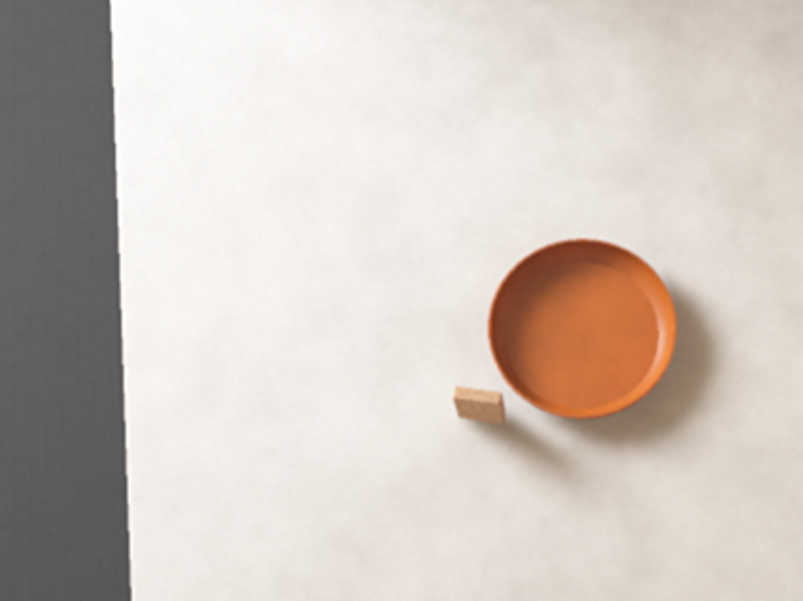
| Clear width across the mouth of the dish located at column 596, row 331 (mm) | 143 millimetres |
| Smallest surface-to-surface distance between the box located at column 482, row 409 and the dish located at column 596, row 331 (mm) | 12 millimetres |
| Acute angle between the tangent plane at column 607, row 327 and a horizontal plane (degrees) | 0° |
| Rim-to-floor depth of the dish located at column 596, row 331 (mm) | 20 millimetres |
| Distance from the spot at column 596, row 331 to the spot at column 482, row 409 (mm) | 116 millimetres |
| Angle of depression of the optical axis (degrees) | 68° |
